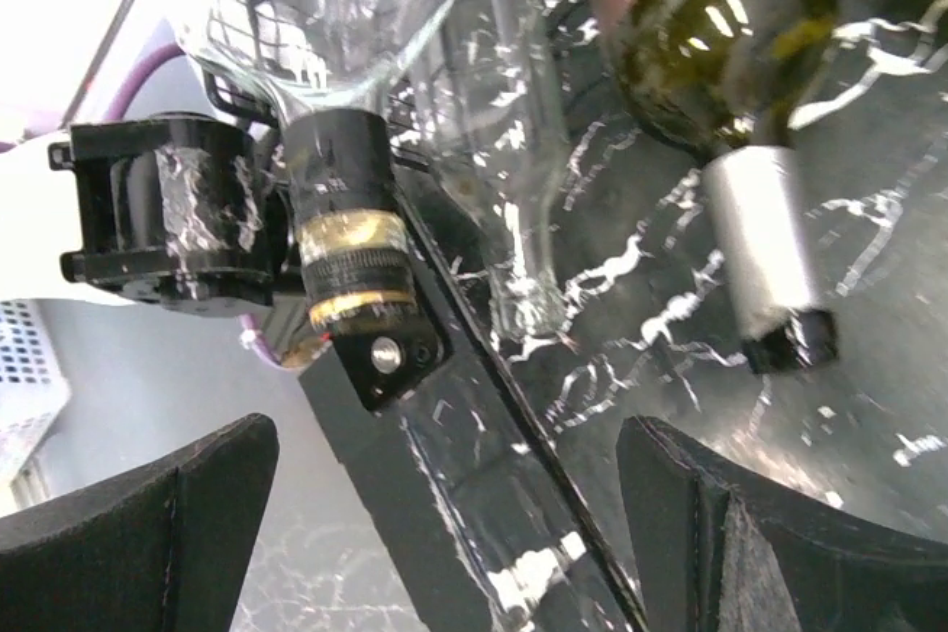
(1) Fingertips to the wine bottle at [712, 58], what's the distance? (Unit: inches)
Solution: 5.7
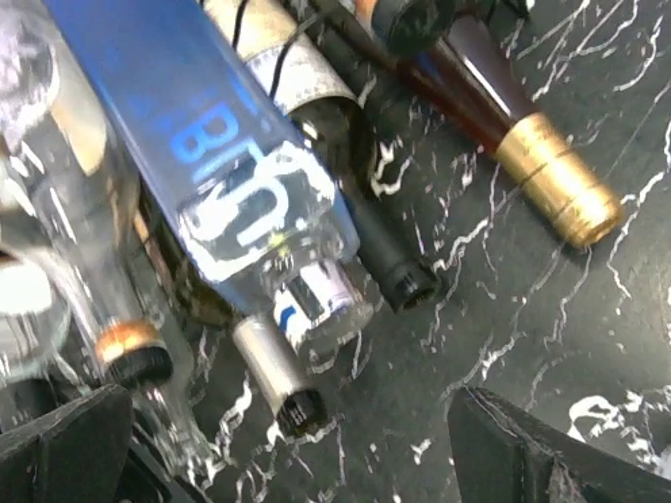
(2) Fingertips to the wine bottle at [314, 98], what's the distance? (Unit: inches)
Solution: 8.7
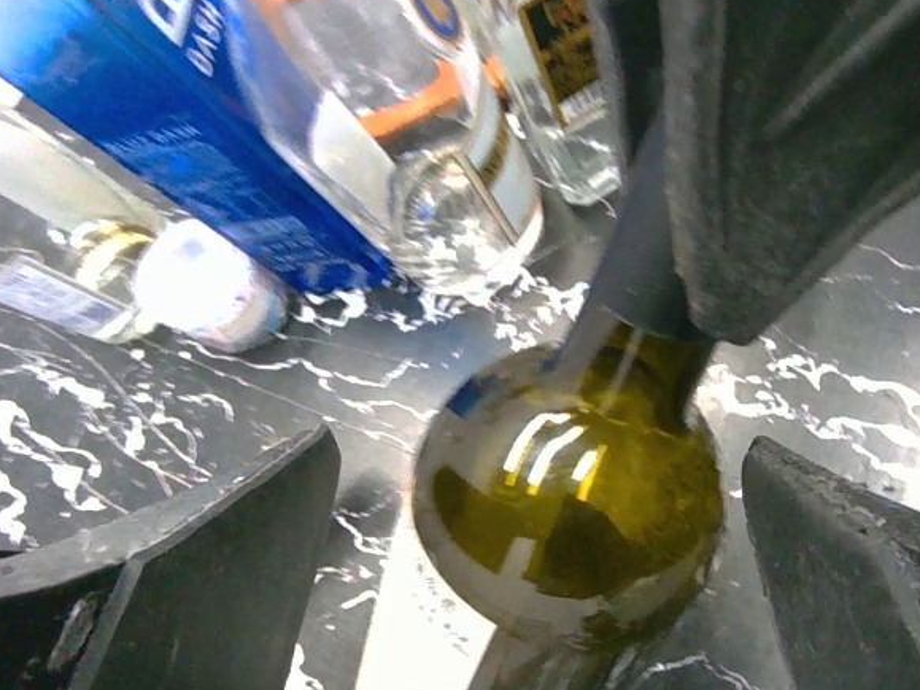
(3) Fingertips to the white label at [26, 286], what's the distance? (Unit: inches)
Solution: 13.2
